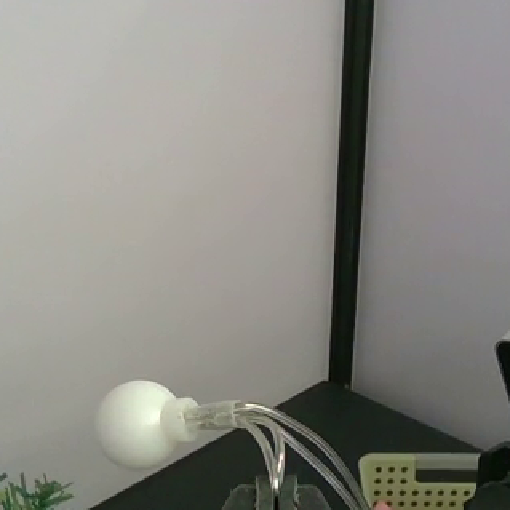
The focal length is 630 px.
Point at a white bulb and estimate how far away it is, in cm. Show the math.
Location: (135, 437)
Opposite edges: (123, 464), (160, 386)
Size in pixels = √((160 − 123)² + (464 − 386)²) = 86 px
True size ≈ 1.5 cm
Distance = focal length × true size / size in pixels = 630 × 1.5 / 86 = 11.0 cm
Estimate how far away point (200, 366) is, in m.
0.840
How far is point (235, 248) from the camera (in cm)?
82.7
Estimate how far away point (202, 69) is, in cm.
70.9
